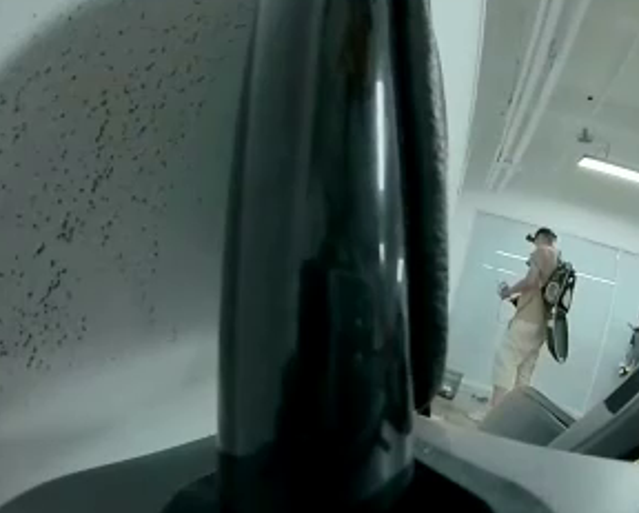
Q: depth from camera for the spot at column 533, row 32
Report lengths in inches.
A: Measured from the camera, the spot at column 533, row 32 is 60.8 in away.
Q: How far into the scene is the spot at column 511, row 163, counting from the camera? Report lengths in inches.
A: The spot at column 511, row 163 has a depth from the camera of 119.1 in.
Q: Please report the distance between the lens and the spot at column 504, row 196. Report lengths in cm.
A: Seen from the camera, the spot at column 504, row 196 lies at a depth of 351.2 cm.
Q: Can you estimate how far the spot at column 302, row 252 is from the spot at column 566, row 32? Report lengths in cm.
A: Between the spot at column 566, row 32 and the spot at column 302, row 252, the distance is 239.3 cm.
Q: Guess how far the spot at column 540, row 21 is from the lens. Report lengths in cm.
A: The camera is separated from the spot at column 540, row 21 by 144.4 cm.
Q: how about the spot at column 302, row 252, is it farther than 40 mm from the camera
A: Yes
